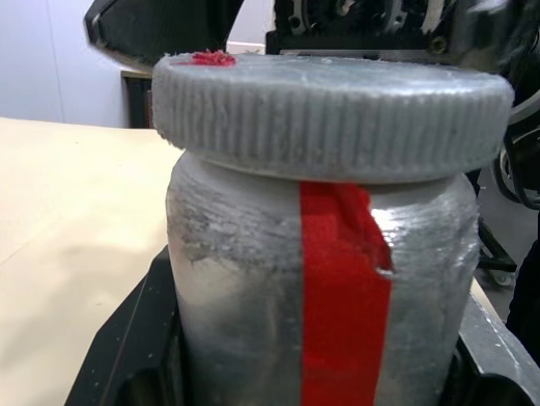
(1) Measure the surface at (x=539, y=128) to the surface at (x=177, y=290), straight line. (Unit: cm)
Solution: 29.4
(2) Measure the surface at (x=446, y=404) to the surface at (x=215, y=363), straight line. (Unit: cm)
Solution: 3.6
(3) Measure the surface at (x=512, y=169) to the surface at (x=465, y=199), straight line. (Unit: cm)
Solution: 27.4
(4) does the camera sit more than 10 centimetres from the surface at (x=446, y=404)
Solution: no
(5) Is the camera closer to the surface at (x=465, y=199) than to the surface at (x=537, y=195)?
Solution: yes
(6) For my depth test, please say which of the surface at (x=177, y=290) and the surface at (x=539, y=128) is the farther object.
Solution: surface at (x=539, y=128)
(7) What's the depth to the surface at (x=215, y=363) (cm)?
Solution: 5.9
